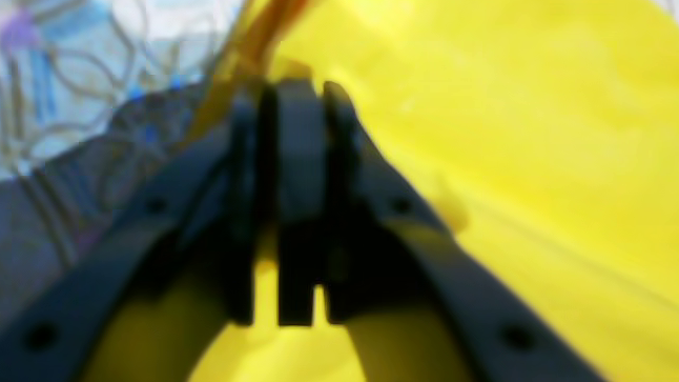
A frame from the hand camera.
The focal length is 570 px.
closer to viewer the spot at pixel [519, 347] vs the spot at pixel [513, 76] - the spot at pixel [519, 347]
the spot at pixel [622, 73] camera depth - 173 mm
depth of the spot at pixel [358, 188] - 91 mm
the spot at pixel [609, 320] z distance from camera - 194 mm
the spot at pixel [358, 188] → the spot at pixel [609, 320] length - 139 mm
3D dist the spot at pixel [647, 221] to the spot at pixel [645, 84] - 46 mm
